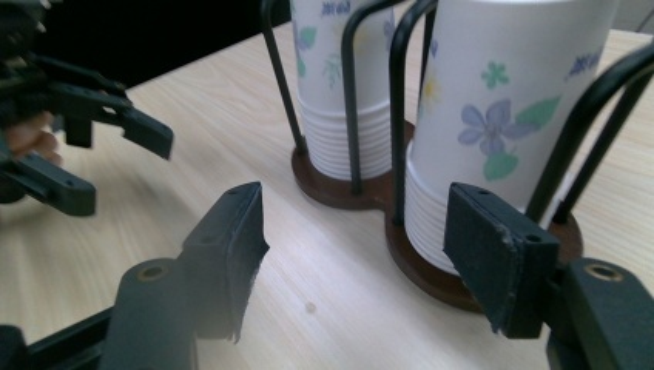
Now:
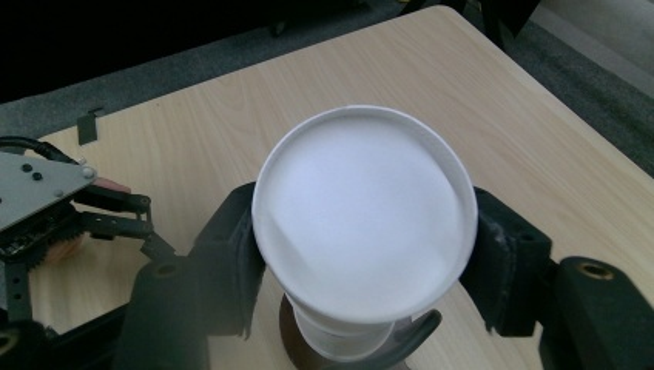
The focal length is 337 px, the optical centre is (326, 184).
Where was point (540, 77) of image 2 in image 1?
hidden
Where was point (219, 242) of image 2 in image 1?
on the gripper
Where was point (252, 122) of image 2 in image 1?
[224, 80]
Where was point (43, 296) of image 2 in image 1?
[21, 242]
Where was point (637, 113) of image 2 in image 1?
hidden
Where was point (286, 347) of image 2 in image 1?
[308, 187]
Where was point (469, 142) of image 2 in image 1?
[420, 43]
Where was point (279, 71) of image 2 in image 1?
[240, 50]
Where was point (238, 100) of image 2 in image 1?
[207, 73]
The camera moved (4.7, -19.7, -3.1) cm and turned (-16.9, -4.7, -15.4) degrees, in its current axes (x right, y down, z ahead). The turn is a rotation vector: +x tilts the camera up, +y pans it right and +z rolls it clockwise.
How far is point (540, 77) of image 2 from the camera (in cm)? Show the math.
Same point in image 1: hidden, so can't triangulate
Depth ≈ 130.3 cm
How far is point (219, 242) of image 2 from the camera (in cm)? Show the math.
Same point in image 1: it moves with the camera, so can't triangulate
Depth ≈ 6.9 cm
